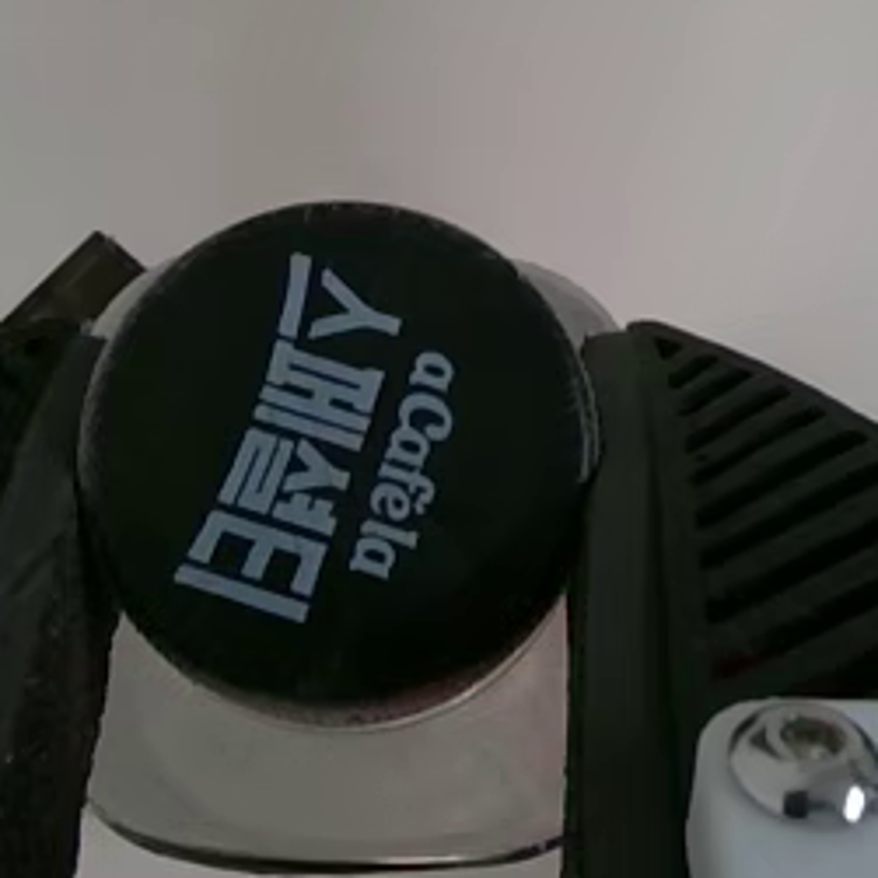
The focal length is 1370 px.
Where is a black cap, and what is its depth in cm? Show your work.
Location: (341, 442)
Opposite edges: (103, 546), (579, 361)
Size in pixels = sqrt((579 - 103)**2 + (546 - 361)**2) = 511 px
Real size ~ 4.0 cm
Depth = focal length * real size / size in pixels = 1370 * 4.0 / 511 = 10.7 cm
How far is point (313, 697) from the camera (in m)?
0.10
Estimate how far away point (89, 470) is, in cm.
10.5
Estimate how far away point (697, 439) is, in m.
0.11
